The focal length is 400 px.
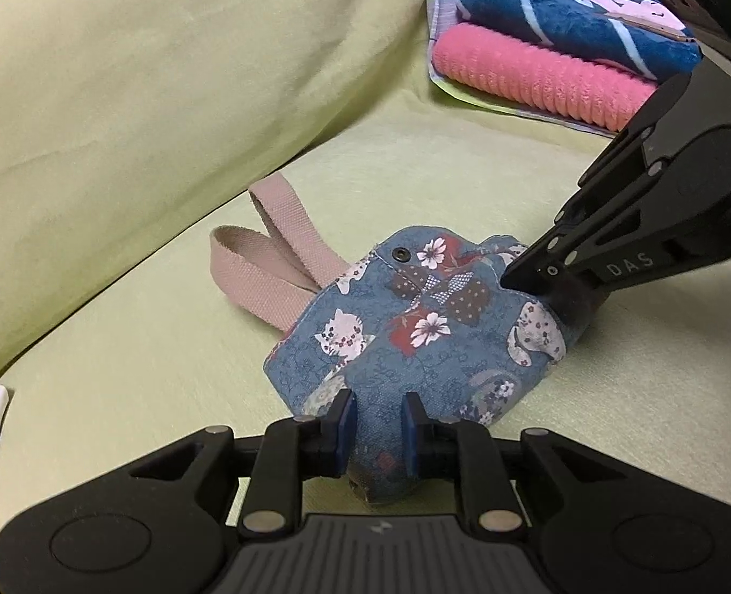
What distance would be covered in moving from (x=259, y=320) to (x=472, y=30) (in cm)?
49.3

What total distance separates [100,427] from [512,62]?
58.2 cm

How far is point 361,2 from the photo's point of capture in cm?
42.9

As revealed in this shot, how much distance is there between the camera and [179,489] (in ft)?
0.211

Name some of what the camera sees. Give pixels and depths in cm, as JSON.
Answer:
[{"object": "pink ribbed towel", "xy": [540, 81], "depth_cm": 40.7}]

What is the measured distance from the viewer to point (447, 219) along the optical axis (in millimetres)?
322

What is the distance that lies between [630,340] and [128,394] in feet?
1.153

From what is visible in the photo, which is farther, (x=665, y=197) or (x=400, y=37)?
(x=400, y=37)

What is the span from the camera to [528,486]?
0.262 ft

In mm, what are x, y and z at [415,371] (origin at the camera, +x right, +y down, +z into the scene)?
(20, 30, 160)

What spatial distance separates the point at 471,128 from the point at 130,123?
0.407m

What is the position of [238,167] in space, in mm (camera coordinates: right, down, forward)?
(-154, -156, 450)

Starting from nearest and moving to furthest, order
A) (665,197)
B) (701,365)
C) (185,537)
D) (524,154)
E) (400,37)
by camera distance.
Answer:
(185,537) < (665,197) < (701,365) < (524,154) < (400,37)

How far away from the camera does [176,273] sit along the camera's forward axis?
0.367 meters

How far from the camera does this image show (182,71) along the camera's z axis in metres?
0.361

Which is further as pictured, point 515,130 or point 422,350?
point 515,130

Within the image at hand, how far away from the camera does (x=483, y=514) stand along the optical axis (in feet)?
0.196

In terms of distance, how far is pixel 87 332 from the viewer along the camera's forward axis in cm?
34.4
